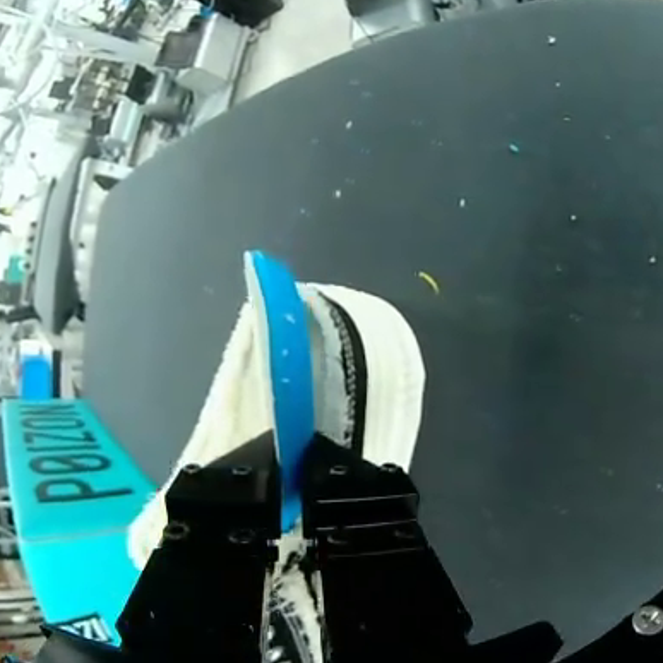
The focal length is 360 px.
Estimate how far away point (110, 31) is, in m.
1.489
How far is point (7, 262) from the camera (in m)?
3.219
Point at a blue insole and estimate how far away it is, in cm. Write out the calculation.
Pixel: (276, 338)
Edge pixels: (271, 392), (313, 386)
Span in the image = sqrt((313 - 271)^2 + (392 - 386)^2) = 42 px
Actual span: about 1.2 cm
Distance = focal length * actual span / span in the image = 360 * 1.2 / 42 = 10.3 cm
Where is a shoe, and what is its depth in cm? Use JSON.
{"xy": [391, 386], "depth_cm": 11.7}
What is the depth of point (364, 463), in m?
0.088
